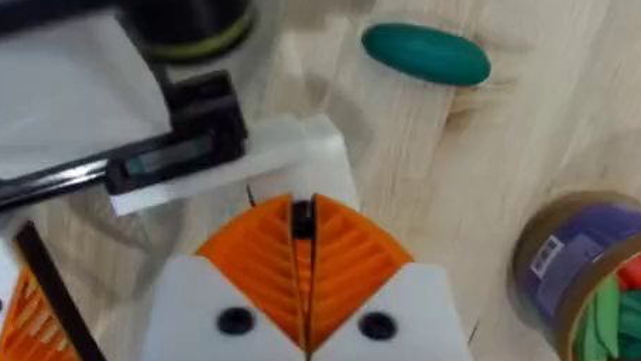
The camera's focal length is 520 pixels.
Query: does the camera sit more than 23 centimetres from the point at (580,57)
(Y/N)
Result: Y
Query: Please compute the straight-line distance between the bucket near (556,270) and the dark green vegetable near (425,51). [centimetres]
Result: 18.5 centimetres
Query: what depth is the point at (445,262) at
[centimetres]
Result: 43.6 centimetres
Query: Depth to the bucket near (556,270), please. [centimetres]
Result: 38.0 centimetres
Query: What depth does the camera see the dark green vegetable near (425,51) at in centimetres?
Result: 34.0 centimetres
Query: Find the difference in distance from the camera, the point at (364,182) versus the holder near (295,151). [centimetres]
Result: 21.5 centimetres
Query: Which is closer to where the photo was taken from, the point at (271,171) or the point at (124,254)?
Result: the point at (271,171)
Query: I'd like the distance from the camera to the point at (58,206). [centimetres]
Result: 36.5 centimetres
